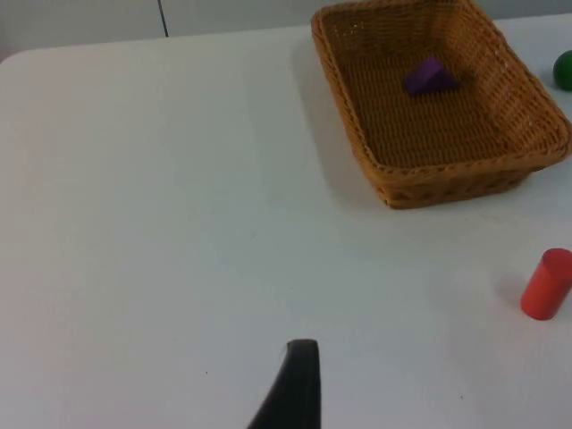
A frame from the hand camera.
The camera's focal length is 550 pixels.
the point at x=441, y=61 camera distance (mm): 680
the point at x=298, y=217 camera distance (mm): 527
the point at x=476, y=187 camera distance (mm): 516
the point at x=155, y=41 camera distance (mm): 736
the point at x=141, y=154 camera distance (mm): 590
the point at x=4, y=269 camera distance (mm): 493
